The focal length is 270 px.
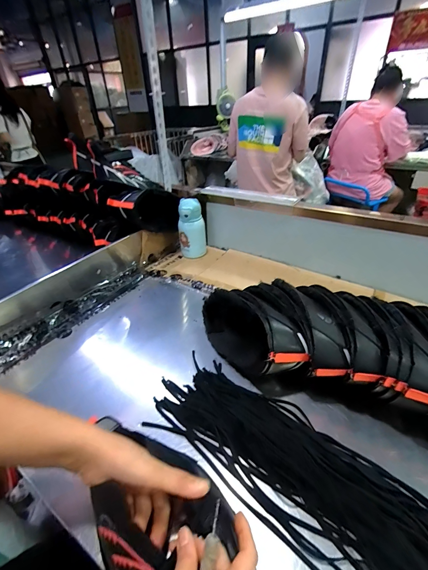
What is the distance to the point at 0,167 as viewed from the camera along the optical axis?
1.367 meters

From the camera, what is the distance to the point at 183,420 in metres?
0.421

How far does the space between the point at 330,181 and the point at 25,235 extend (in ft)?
5.888

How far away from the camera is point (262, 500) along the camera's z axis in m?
0.349

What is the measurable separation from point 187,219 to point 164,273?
6.44 inches

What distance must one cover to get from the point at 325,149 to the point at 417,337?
210.0cm

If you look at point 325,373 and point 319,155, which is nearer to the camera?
point 325,373

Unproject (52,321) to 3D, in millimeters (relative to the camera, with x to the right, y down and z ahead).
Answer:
(-370, 84, 627)

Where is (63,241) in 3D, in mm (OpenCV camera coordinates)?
(-556, -162, 1012)

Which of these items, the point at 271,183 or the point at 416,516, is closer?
the point at 416,516

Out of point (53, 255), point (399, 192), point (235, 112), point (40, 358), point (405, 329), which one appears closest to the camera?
point (405, 329)

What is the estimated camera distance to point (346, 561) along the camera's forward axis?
29.3 centimetres

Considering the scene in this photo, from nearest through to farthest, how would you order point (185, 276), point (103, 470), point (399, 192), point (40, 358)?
point (103, 470) → point (40, 358) → point (185, 276) → point (399, 192)

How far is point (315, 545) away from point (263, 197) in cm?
68.8

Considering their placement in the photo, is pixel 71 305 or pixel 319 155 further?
pixel 319 155

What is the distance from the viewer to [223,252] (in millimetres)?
847

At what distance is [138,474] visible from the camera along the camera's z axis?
0.914 feet

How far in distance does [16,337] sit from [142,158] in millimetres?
2108

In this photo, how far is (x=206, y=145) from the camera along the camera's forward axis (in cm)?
238.4

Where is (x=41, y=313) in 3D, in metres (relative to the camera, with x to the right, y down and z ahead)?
(-0.391, 0.065, 0.620)

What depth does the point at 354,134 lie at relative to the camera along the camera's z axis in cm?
172.7

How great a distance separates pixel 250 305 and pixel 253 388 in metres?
0.143

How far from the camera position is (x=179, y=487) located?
28.1 cm
